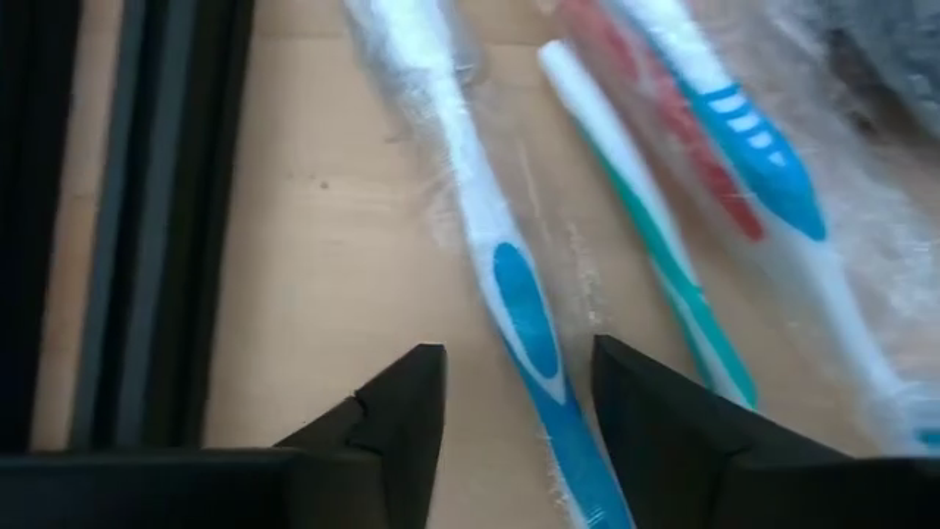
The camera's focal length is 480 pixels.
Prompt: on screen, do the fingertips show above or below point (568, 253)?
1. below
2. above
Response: 1

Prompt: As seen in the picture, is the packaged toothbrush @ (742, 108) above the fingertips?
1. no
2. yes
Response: 2

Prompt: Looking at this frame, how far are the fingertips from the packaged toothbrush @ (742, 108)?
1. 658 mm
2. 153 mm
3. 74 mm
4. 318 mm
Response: 3

